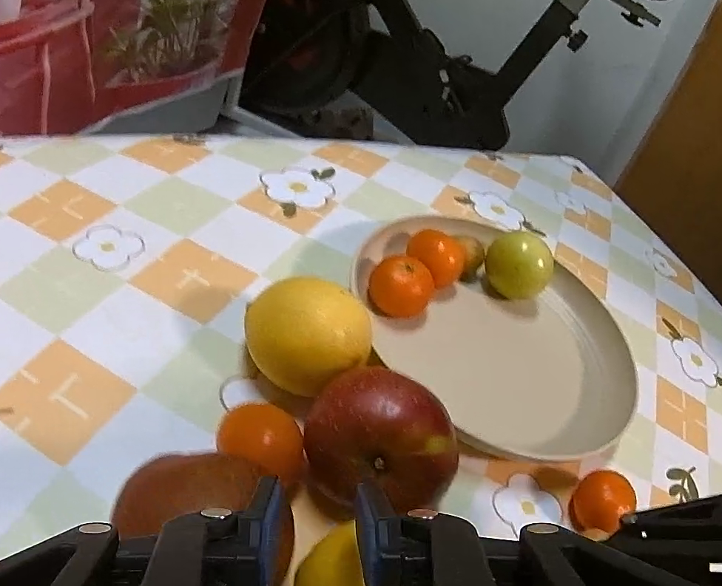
Which is the more faraway one, the green apple near x=518, y=264 or the point at x=156, y=131?
point at x=156, y=131
depth from camera for the point at x=307, y=238
Measure in centimetres. Just the number.
37.2
Ranking the round beige plate near x=564, y=420 and the big red apple near x=379, y=440 by distance from the camera, which comes out farther?
round beige plate
How distant is the round beige plate near x=564, y=420 from the big red apple near x=379, y=440 in centimetres? Just the number.
15.8
Along the viewing direction, how far away is the point at x=541, y=563 in centimetres? Just the number.
8.2
How much distance separates the camera from the point at x=52, y=82 in centimetres? Just the number.
76.7
What's the length of the vector from the point at x=52, y=82 to the green apple near x=518, y=264 in centimetres? Just the number.
80.5
How far does the camera sit from the point at x=406, y=440 in centimetres? Just the number.
20.6
